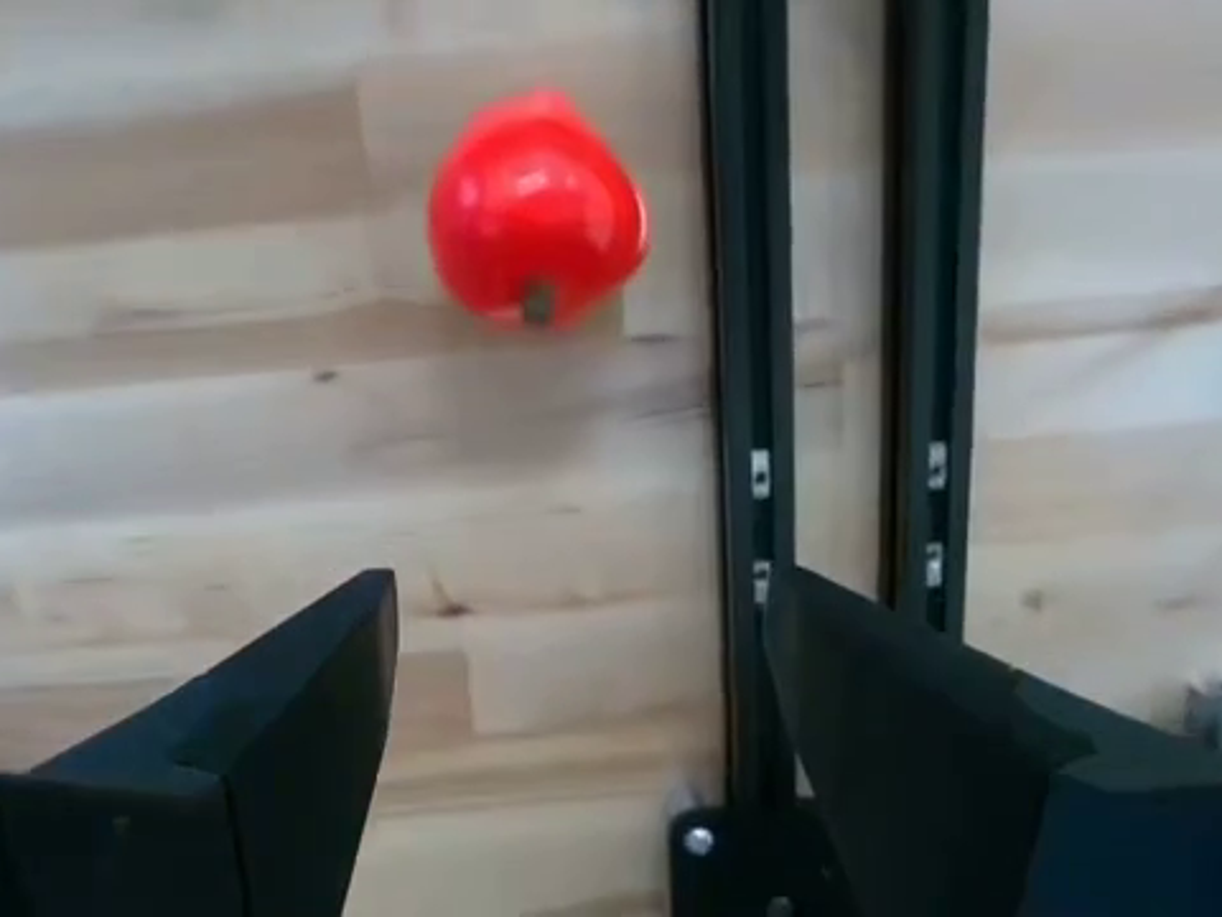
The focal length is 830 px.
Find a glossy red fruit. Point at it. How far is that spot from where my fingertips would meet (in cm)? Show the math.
Where the fingertips would meet: at (594, 605), depth ≈ 10.9 cm
Glossy red fruit: at (535, 215), depth ≈ 20.7 cm
Ahead = object depth - fingertip depth = 20.7 - 10.9 = 9.8 cm
Right of the fingertips ≈ -0.5 cm
Down from the fingertips ≈ -8.1 cm
Total distance = sqrt(ahead^2 + right^2 + down^2) = sqrt(9.8^2 + (-0.5)^2 + (-8.1)^2) = 12.7 cm
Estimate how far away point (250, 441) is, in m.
0.268
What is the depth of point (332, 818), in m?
0.079
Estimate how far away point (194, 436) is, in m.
0.267
